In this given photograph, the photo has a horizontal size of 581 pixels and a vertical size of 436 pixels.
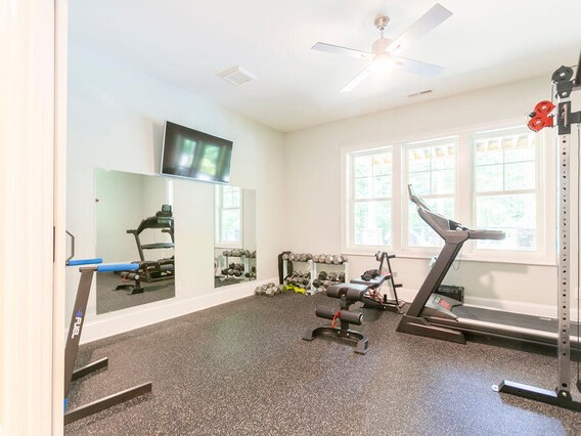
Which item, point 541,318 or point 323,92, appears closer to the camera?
point 541,318

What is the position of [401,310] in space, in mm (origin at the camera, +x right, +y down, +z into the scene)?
(1571, 1312, 4033)

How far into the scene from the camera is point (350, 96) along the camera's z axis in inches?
167

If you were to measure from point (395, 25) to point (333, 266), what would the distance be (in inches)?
148

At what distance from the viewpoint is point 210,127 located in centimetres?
434

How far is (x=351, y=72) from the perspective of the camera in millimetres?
3541

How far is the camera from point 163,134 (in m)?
3.65

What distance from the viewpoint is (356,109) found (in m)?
4.73

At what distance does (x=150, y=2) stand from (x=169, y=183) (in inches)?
77.6

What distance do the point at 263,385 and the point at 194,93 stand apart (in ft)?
12.6

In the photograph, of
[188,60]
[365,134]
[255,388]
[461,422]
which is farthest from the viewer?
[365,134]

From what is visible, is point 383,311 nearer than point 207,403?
No

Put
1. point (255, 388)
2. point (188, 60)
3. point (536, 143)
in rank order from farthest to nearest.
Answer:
point (536, 143) → point (188, 60) → point (255, 388)

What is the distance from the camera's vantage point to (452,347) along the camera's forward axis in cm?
283

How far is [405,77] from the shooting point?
3673 millimetres

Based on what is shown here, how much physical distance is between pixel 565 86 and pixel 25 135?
294cm

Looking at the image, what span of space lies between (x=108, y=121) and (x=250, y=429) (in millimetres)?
3300

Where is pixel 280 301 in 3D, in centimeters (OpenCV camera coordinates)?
(-16, 134, 454)

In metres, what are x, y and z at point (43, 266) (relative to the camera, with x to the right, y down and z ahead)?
(-0.91, 0.18, 1.02)

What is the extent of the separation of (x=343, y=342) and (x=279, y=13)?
321 cm

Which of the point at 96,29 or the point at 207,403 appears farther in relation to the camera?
the point at 96,29

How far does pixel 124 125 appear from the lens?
10.8 ft

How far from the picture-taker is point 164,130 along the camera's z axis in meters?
3.61
